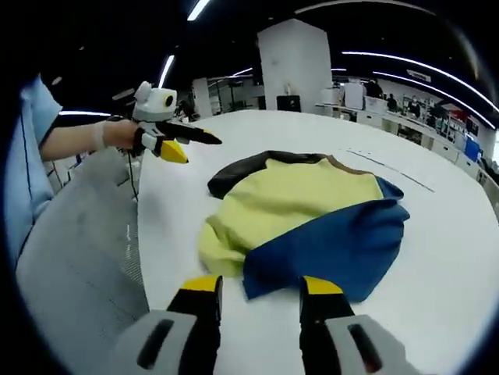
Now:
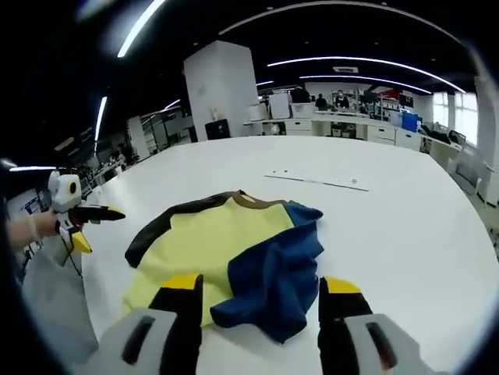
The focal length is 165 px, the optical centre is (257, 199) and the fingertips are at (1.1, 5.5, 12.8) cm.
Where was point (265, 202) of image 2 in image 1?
[356, 170]
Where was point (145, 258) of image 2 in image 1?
[237, 188]
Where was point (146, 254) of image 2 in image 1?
[238, 184]
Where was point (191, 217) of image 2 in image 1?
[285, 165]
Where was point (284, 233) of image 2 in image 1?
[376, 201]
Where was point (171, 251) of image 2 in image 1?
[267, 186]
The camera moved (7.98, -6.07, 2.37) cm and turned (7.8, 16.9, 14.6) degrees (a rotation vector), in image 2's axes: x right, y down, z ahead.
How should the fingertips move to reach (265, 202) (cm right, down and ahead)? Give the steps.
Same point in image 1: (356, 170)
Lens distortion: too large to triangulate
Depth ≈ 32.2 cm
Right of the camera = (x - centre x) * depth / focal length = (265 - 257) * 32.2 / 165 = 1.6 cm
Down from the camera = (y - centre y) * depth / focal length = (202 - 199) * 32.2 / 165 = 0.6 cm
From the fingertips = (right, down, depth) - fingertips = (1.6, 0.6, 32.2) - (1.1, 5.5, 12.8) = (0.5, -4.9, 19.4) cm
Between the fingers? no
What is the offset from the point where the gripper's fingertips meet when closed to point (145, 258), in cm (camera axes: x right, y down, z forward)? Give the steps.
Same point in image 1: (237, 188)
Lens distortion: too large to triangulate
Depth ≈ 20.9 cm
Right of the camera ≈ -18.1 cm
Down from the camera ≈ 9.6 cm
From the fingertips = (right, down, depth) - fingertips = (-18.1, 9.6, 20.9) - (1.1, 5.5, 12.8) = (-19.2, 4.1, 8.1) cm
Between the fingers? no
